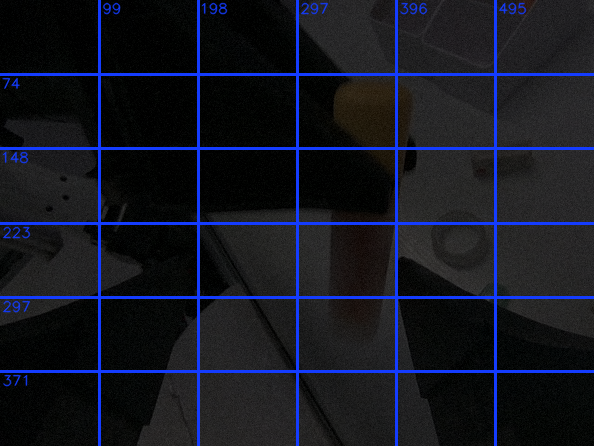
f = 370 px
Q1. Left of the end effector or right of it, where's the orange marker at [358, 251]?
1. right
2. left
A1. 1.

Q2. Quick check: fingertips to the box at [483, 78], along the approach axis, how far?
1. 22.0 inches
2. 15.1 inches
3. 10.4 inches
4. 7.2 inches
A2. 3.

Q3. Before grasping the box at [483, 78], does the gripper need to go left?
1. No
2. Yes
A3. 1.

